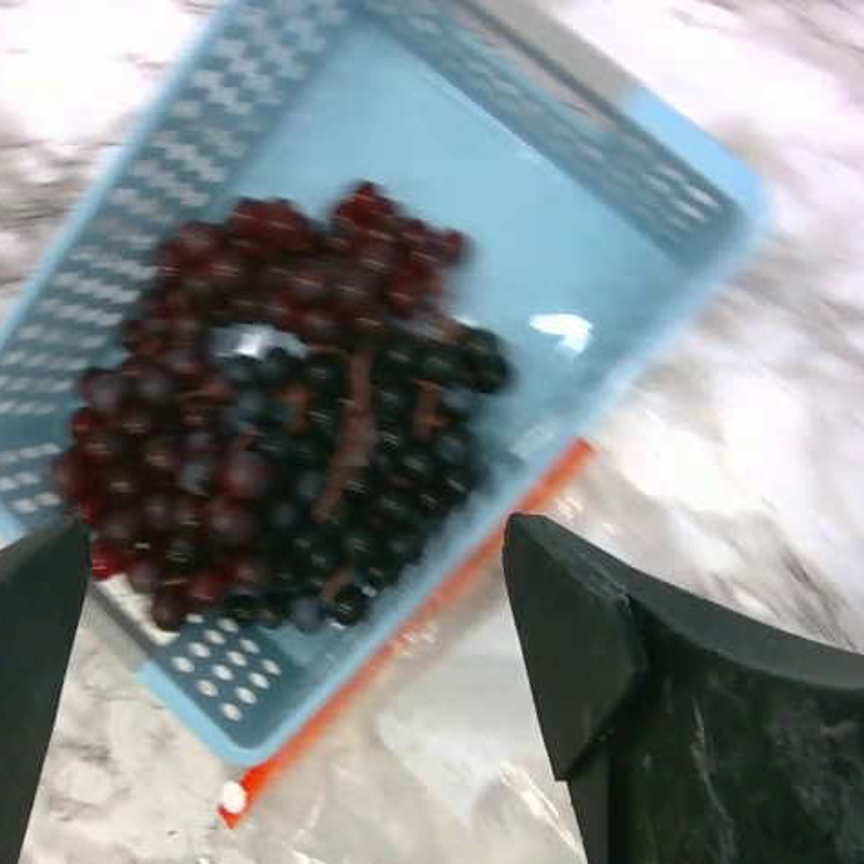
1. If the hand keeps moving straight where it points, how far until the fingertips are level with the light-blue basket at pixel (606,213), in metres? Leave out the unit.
0.199
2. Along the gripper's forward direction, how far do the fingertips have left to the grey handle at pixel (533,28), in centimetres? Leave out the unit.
18.6
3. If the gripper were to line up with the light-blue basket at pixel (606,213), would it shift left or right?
right
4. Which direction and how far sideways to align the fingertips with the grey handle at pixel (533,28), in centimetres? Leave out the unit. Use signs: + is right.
8.1
